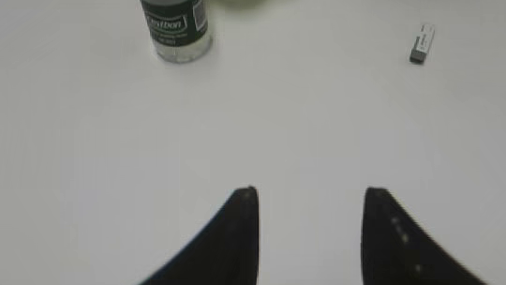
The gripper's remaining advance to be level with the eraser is 16.0 inches.
